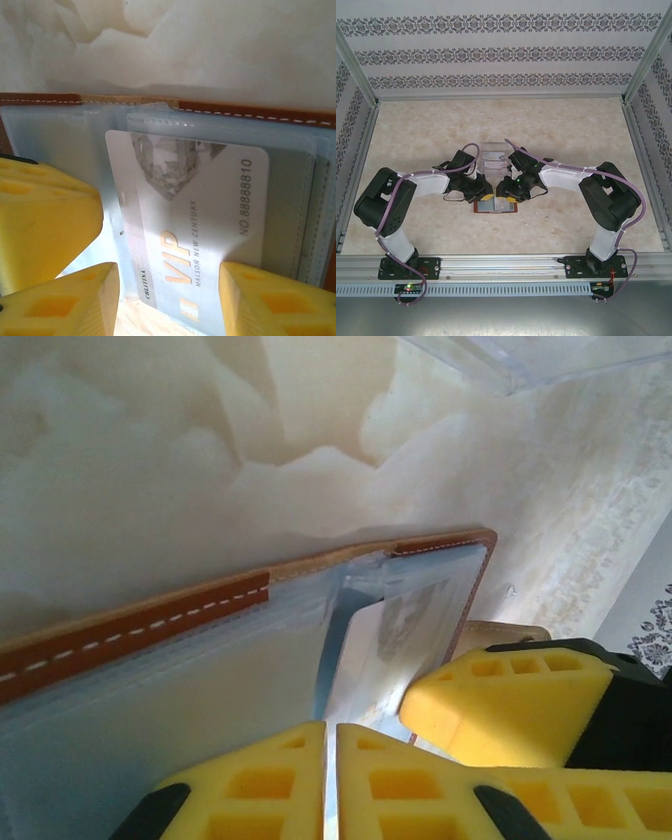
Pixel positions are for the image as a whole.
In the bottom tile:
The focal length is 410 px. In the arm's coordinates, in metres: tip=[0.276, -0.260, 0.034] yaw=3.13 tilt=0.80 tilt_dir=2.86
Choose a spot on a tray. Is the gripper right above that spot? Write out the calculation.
Tray: pixel (525, 357)
Going straight down, the gripper lands at: (311, 723)
Error right in the image ~ 0.083 m
Error up in the image ~ 0.069 m
Image right, in the arm's axes = (cos(yaw), sin(yaw)) = (cos(3.13), sin(3.13)) = (-1.000, 0.012)
Image up, in the arm's axes = (-sin(yaw), cos(yaw)) = (-0.012, -1.000)
Move = error right * image right + error up * image up = 0.083 * (-1.000, 0.012) + 0.069 * (-0.012, -1.000) = (-0.084, -0.068) m
Target = tip + move = (0.276, -0.260) + (-0.084, -0.068) = (0.192, -0.328) m
Length of the move = sqrt((-0.084)**2 + (-0.068)**2) = 0.108 m
Lined up (within 0.02 m)? 0.108 >= 0.02, so no
